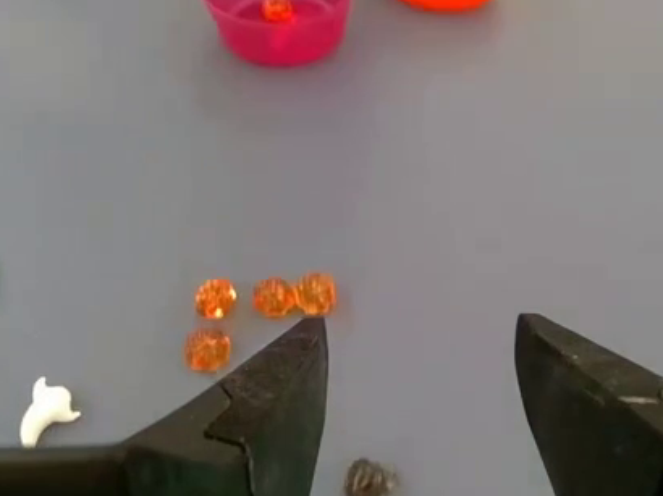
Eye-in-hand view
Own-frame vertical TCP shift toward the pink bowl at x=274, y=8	up
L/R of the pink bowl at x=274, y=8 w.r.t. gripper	left
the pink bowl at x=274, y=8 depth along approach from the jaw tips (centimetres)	37
